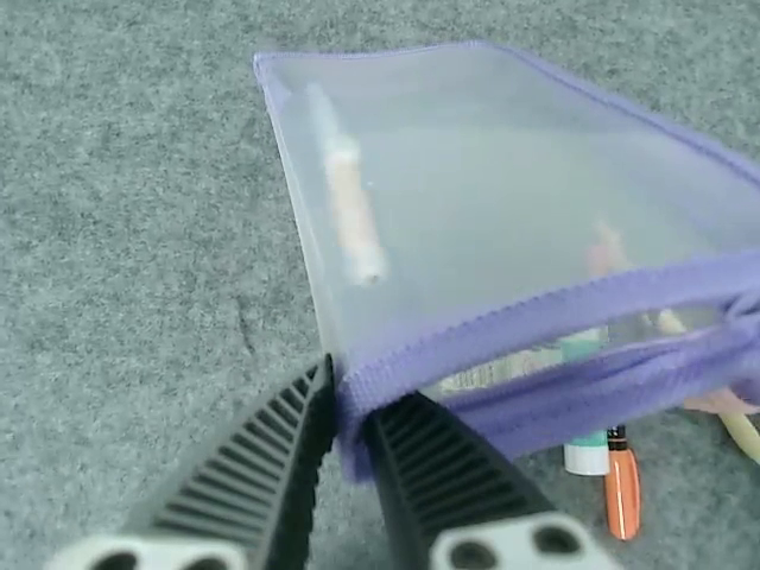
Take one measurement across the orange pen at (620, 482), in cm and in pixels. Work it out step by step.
Real size: about 1.5 cm
Edges: (604, 484), (637, 481)
Size in pixels = sqrt((637 - 604)^2 + (484 - 481)^2) = 33 px
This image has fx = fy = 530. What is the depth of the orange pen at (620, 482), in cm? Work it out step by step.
Depth = focal length * real size / size in pixels = 530 * 1.5 / 33 = 24.1 cm
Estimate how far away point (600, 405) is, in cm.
12.7
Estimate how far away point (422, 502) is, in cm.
8.4
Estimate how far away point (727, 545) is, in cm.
26.1
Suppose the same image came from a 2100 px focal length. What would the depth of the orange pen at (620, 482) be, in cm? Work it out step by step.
Depth = focal length * real size / size in pixels = 2100 * 1.5 / 33 = 95.5 cm
